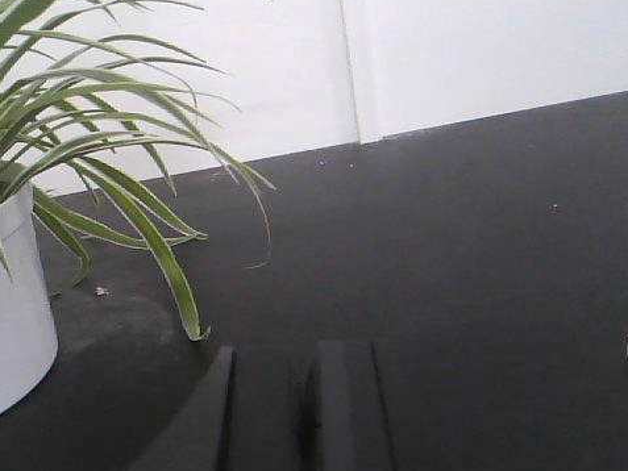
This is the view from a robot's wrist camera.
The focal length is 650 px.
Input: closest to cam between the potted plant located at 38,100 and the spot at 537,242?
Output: I'd say the potted plant located at 38,100.
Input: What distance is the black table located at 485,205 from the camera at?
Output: Maybe 0.587 metres.
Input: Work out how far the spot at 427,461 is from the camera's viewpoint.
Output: 0.086 metres.
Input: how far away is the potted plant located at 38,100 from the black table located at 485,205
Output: The distance is about 0.380 metres.
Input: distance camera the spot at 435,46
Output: It's roughly 0.772 metres from the lens.
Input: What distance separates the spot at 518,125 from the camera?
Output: Approximately 0.768 metres.
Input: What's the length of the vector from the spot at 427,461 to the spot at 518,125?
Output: About 0.736 metres, straight-line.
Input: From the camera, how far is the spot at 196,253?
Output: Close to 0.588 metres.
